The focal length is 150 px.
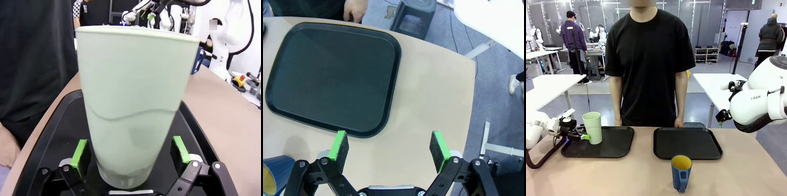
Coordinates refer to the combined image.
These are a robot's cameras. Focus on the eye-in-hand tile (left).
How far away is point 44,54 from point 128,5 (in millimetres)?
4352

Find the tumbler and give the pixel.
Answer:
[132,106]

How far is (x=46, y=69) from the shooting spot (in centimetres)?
31.4

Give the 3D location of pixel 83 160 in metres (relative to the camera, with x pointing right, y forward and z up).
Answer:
(-0.038, 0.108, -0.048)

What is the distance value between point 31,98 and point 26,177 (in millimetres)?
204

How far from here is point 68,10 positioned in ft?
1.153

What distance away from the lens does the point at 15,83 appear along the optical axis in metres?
0.241

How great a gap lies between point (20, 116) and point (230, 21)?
106.9cm

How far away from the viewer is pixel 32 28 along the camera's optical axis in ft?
0.787

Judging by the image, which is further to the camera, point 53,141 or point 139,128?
point 53,141

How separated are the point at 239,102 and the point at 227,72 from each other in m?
0.595

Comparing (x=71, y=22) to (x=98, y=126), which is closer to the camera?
(x=98, y=126)

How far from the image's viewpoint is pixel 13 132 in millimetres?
248

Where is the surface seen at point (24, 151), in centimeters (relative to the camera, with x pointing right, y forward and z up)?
(-15.1, 16.4, -7.3)

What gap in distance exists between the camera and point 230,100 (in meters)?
0.377

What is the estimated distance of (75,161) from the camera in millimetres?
97

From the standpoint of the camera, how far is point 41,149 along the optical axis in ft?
0.584

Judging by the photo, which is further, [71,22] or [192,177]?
[71,22]
